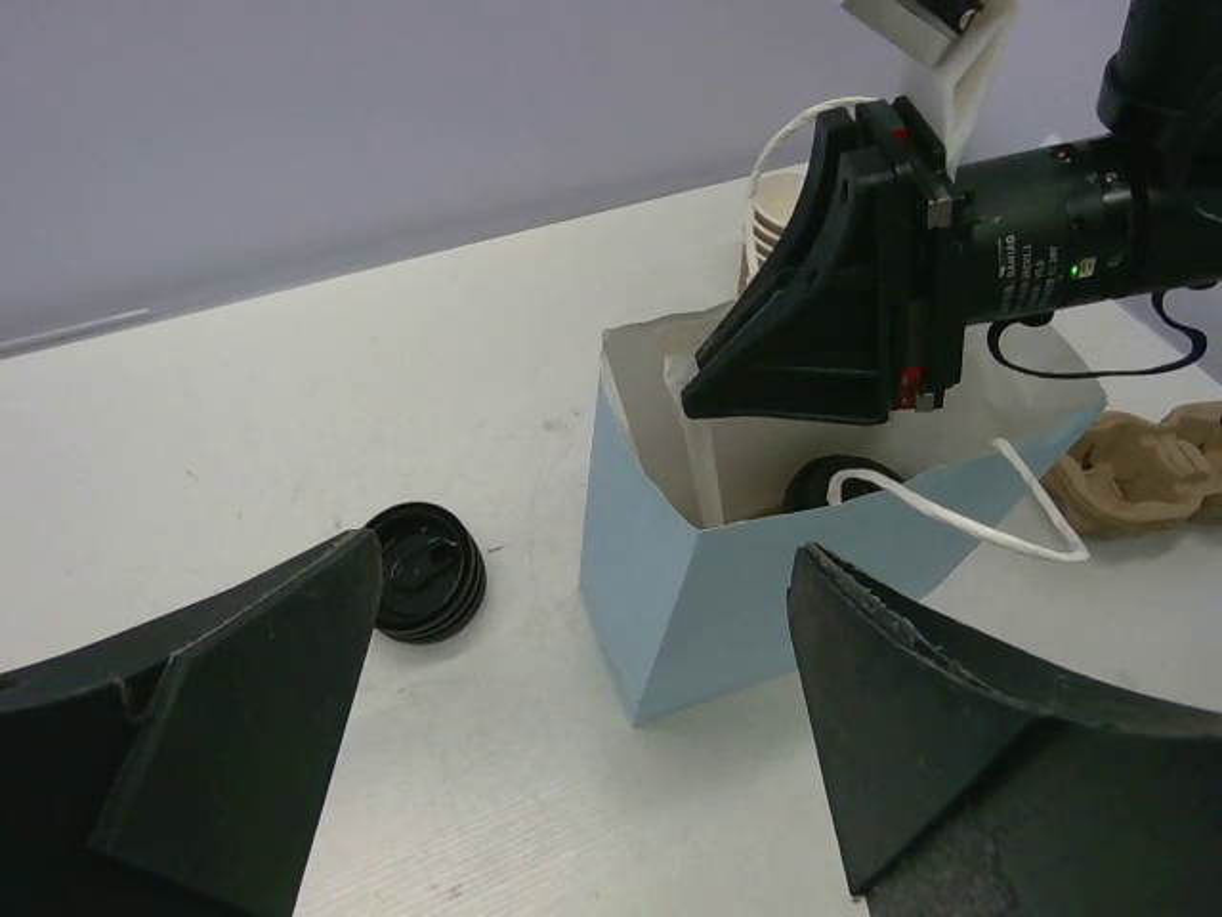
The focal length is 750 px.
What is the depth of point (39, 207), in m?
0.613
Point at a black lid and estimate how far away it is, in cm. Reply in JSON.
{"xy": [434, 577], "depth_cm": 50.9}
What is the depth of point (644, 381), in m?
0.379
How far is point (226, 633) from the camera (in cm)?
9.3
